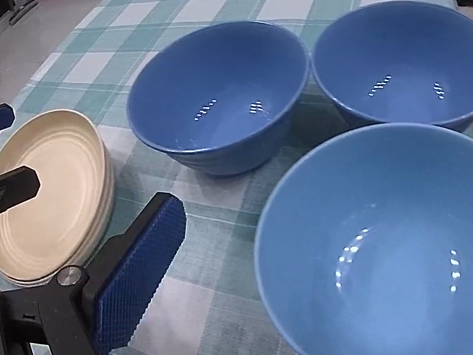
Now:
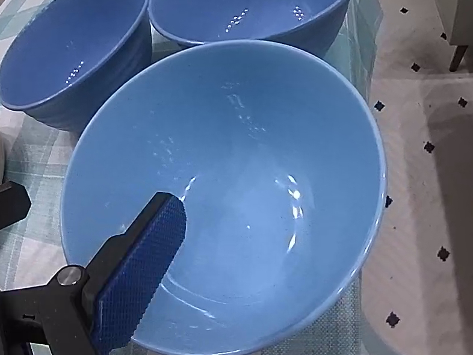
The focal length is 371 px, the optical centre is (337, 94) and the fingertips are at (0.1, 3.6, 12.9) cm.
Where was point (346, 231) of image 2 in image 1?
out of view
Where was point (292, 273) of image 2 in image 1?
[445, 332]
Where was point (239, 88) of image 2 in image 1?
[413, 164]
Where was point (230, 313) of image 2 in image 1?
out of view
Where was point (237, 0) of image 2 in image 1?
[380, 67]
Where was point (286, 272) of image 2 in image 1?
[440, 331]
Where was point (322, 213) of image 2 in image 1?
out of view
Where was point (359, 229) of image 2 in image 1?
out of view
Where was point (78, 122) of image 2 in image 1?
[226, 168]
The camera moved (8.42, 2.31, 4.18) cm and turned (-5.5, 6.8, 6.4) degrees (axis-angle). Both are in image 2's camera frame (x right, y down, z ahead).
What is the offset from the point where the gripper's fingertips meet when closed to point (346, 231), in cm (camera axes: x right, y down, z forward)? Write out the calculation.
In image 1: out of view, so can't triangulate
Depth by eye ≈ 16.3 cm
Right of the camera ≈ 0.4 cm
Down from the camera ≈ 6.3 cm
Offset = (right, down, depth) - fingertips = (0.4, 6.3, 16.3) - (0.1, 3.6, 12.9) = (0.3, 2.7, 3.4) cm
Between the fingers? no
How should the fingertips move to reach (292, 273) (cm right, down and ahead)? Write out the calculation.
In image 1: (445, 332)
Lens distortion: too large to triangulate
Depth by eye ≈ 18.0 cm
Right of the camera ≈ -2.4 cm
Down from the camera ≈ 9.5 cm
Offset = (right, down, depth) - fingertips = (-2.4, 9.5, 18.0) - (0.1, 3.6, 12.9) = (-2.5, 5.9, 5.1) cm
Between the fingers? no
